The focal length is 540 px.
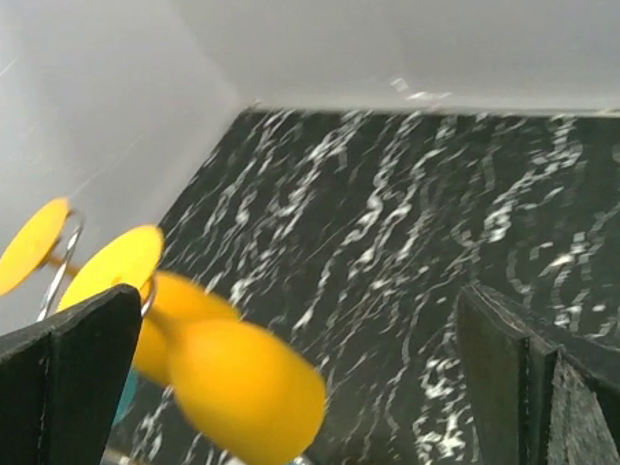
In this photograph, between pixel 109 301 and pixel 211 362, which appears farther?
pixel 211 362

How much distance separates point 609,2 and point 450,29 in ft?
0.621

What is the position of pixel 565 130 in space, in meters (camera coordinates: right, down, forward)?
(0.312, -0.123, 0.645)

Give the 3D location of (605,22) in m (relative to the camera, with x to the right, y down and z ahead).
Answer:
(0.324, -0.230, 0.577)

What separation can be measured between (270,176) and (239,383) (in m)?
0.566

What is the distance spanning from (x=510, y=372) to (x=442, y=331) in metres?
0.467

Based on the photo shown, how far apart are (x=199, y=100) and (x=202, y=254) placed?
0.324m

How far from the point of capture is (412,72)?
777 mm

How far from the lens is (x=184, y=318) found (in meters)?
0.337

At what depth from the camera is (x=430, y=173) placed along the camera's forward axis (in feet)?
2.318

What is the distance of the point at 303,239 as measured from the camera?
0.739 meters

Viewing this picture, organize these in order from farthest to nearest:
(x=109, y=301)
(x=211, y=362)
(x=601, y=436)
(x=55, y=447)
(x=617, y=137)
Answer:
(x=617, y=137) → (x=211, y=362) → (x=109, y=301) → (x=55, y=447) → (x=601, y=436)

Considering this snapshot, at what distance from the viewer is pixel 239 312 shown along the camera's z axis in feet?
2.339

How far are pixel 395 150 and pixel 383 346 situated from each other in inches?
12.00

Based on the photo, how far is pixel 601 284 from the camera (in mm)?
511

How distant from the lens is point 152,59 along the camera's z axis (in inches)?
35.72

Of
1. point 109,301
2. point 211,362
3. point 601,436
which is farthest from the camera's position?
point 211,362

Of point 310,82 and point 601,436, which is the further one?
point 310,82

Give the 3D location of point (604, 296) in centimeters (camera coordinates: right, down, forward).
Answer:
(28.0, 6.1, 50.2)

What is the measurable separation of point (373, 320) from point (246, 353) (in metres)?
0.294

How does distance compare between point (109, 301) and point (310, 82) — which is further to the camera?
point (310, 82)

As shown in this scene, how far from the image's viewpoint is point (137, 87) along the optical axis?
89.3 cm

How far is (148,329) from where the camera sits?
32.2 cm
